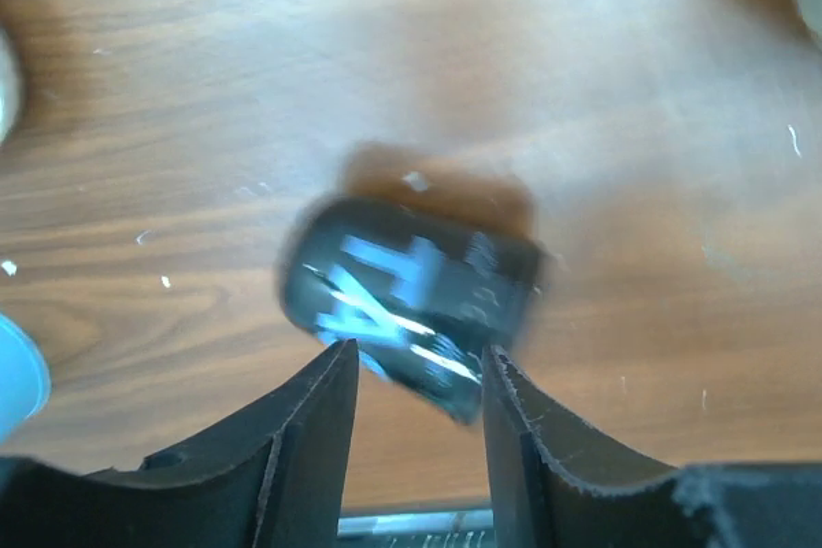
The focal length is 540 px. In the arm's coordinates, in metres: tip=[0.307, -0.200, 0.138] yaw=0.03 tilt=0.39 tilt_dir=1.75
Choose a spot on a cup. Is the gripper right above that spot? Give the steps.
Cup: pixel (25, 385)
Where the gripper would land: (436, 245)
Gap right in the image: about -0.250 m
Gap up in the image: about -0.117 m
Image right, in the arm's axes = (cos(yaw), sin(yaw)) = (cos(0.03), sin(0.03)) = (1.000, 0.030)
Image up, in the arm's axes = (-sin(yaw), cos(yaw)) = (-0.030, 1.000)
Move = gap right * image right + gap up * image up = -0.250 * (1.000, 0.030) + (-0.117) * (-0.030, 1.000) = (-0.246, -0.124) m
Target = tip + move = (0.307, -0.200) + (-0.246, -0.124) = (0.061, -0.324) m
Length of the move = sqrt((-0.246)^2 + (-0.124)^2) = 0.275 m
Lined up (within 0.02 m)? 0.275 >= 0.02, so no
